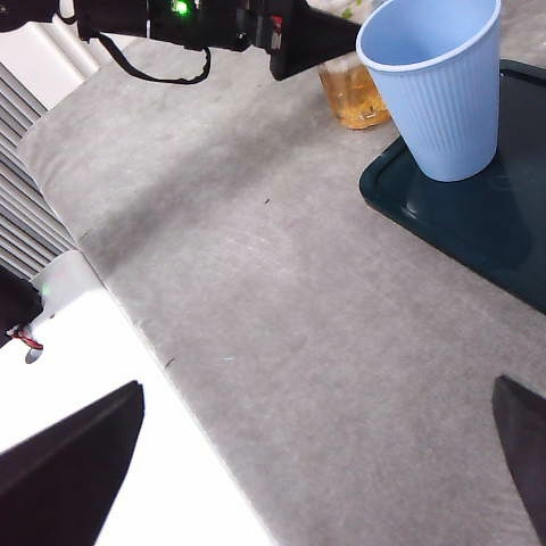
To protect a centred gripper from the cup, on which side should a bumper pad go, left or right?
Right
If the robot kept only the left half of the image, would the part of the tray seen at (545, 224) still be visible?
No
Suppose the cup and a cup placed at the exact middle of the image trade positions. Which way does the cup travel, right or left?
Left
